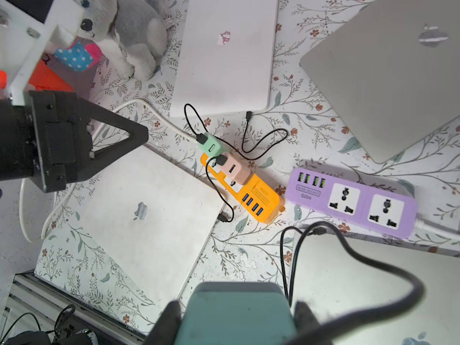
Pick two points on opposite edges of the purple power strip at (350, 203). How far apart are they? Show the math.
Real size ≈ 5.0 cm
Opposite edges: (346, 221), (356, 183)
Apparent size = √((356 - 346)² + (221 - 183)²) = 39 px
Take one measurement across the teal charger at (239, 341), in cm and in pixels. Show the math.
Real size ≈ 3.3 cm
Opposite edges: (174, 341), (284, 341)
Apparent size = 284 - 174 = 110 px
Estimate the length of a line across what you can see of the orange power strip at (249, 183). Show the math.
Real size ≈ 4.8 cm
Opposite edges: (236, 198), (257, 175)
Apparent size = √((257 - 236)² + (198 - 175)²) = 31 px
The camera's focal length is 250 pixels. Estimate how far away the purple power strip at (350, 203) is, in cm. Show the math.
Depth = focal length × real size / apparent size = 250 × 5.0 / 39 = 32.1 cm
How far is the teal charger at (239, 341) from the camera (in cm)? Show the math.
Depth = focal length × real size / apparent size = 250 × 3.3 / 110 = 7.5 cm
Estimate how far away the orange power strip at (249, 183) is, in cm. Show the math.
Depth = focal length × real size / apparent size = 250 × 4.8 / 31 = 38.7 cm
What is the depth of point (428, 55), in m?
0.339
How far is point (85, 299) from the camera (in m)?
0.508
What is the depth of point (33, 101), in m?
0.166
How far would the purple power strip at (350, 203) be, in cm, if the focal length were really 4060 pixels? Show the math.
Depth = focal length × real size / apparent size = 4060 × 5.0 / 39 = 520.5 cm
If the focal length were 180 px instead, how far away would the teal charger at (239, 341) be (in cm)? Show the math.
Depth = focal length × real size / apparent size = 180 × 3.3 / 110 = 5.4 cm
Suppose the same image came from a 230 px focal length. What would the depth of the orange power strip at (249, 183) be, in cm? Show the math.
Depth = focal length × real size / apparent size = 230 × 4.8 / 31 = 35.6 cm
